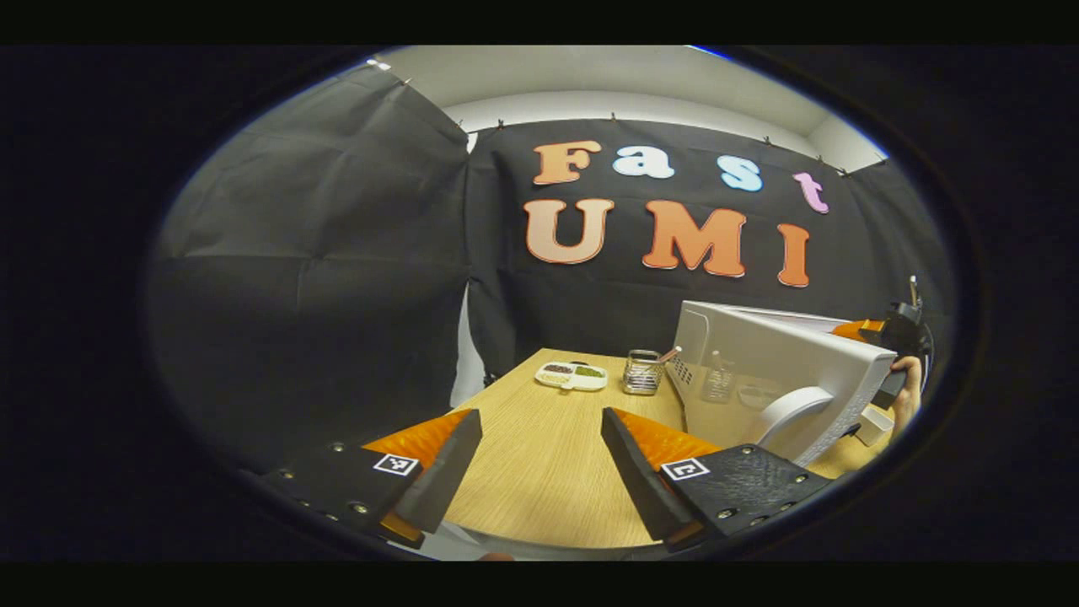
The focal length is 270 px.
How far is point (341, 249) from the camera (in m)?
0.578
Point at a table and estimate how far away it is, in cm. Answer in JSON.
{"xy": [539, 480], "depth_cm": 26.5}
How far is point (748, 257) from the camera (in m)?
0.716
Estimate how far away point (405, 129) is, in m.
0.684
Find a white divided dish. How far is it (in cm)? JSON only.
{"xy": [572, 374], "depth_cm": 64.1}
